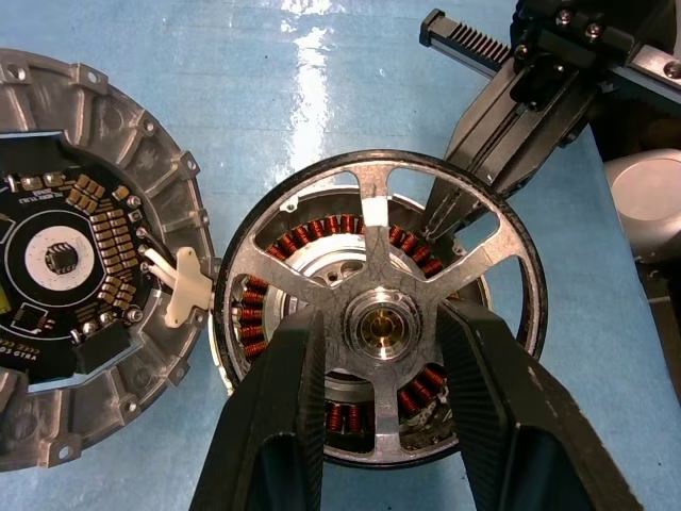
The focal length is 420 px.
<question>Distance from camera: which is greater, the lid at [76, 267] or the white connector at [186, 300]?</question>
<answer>white connector</answer>
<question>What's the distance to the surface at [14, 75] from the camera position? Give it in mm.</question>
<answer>99</answer>
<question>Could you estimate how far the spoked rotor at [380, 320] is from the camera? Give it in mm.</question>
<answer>97</answer>
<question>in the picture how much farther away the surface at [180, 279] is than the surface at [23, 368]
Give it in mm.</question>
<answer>32</answer>
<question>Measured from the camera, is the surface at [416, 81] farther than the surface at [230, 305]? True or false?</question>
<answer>true</answer>
